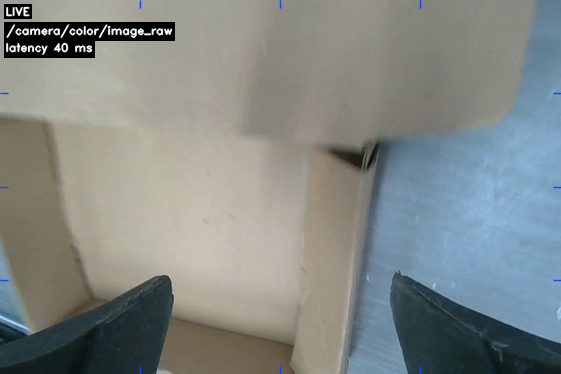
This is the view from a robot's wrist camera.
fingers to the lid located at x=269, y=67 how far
It measures 0.100m.
